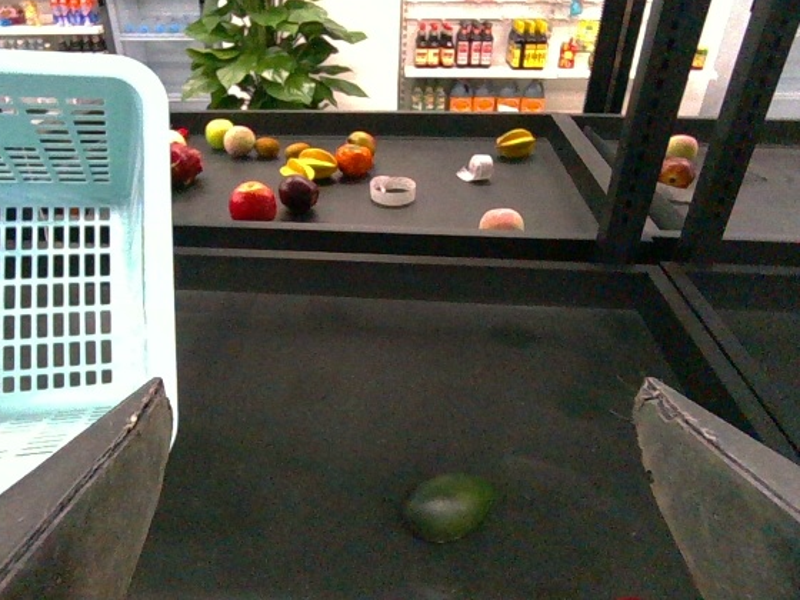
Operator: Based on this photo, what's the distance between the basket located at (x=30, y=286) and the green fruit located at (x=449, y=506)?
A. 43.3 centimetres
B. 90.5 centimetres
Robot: A
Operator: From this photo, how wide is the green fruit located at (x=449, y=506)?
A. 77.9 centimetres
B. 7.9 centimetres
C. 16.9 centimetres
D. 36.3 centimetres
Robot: B
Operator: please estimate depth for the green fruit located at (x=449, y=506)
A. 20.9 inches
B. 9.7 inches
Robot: A
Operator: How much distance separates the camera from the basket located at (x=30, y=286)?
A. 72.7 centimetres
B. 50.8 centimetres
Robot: B
